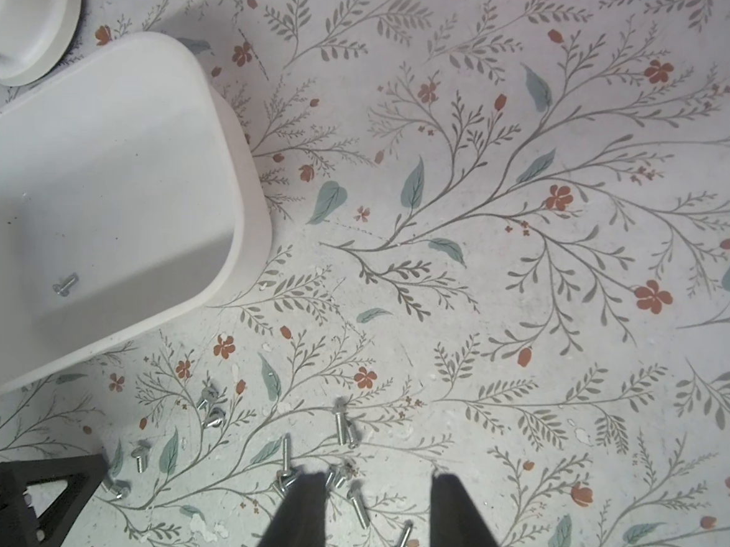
The axial distance from the jaws to the screw at (115, 486) is 0.15 metres.
Relative to my fingers, the screw at (115, 486) is on my left.
